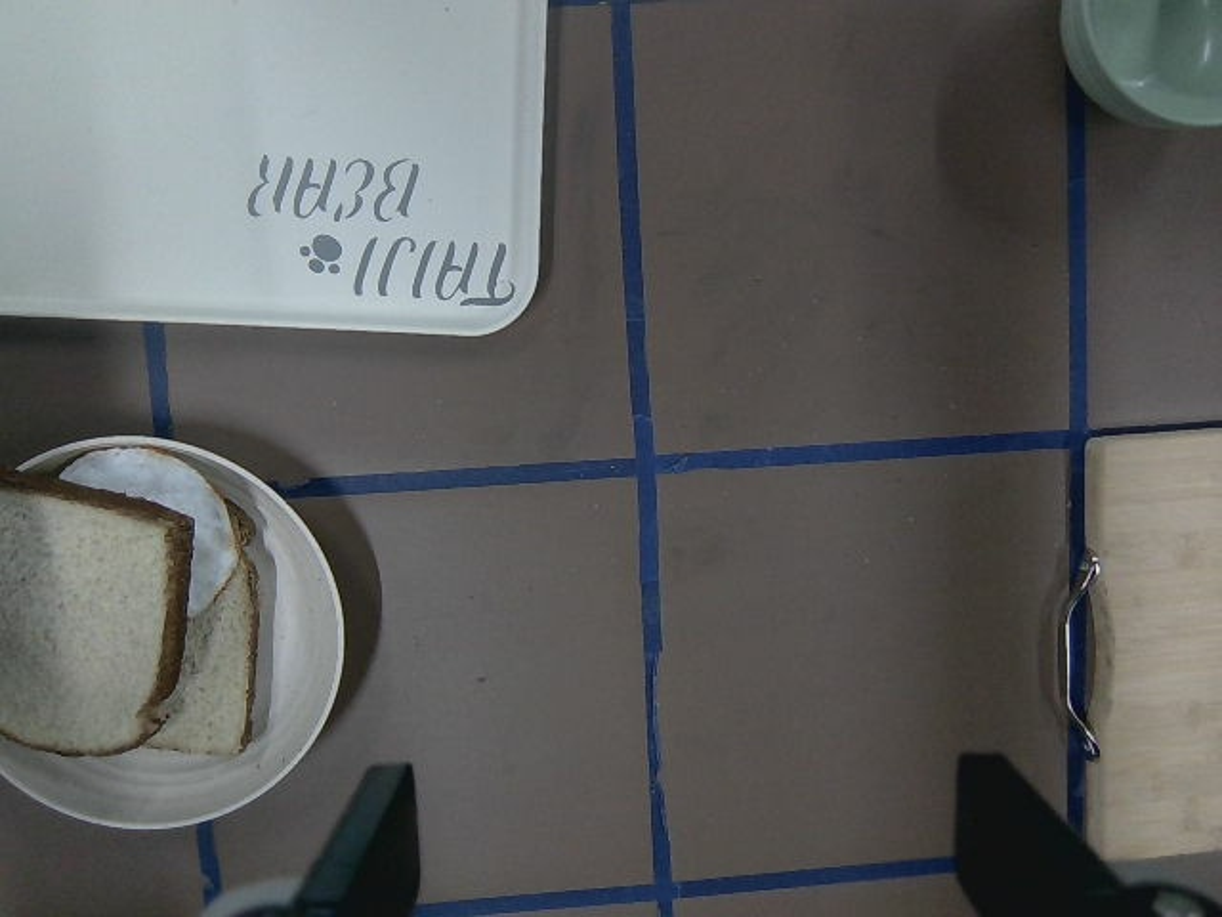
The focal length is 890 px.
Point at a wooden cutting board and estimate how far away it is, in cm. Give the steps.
Position in the image: (1152, 482)
Edges: (1154, 434), (1154, 854)
Apparent span = 854 - 434 = 420 px
Actual span ≈ 23.5 cm
Depth = focal length * actual span / apparent span = 890 * 23.5 / 420 = 49.8 cm
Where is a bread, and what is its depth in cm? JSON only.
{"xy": [96, 562], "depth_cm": 41.5}
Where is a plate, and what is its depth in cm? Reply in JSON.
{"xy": [146, 788], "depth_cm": 45.8}
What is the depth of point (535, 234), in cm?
44.4
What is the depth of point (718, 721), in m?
0.480
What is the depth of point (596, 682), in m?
0.474
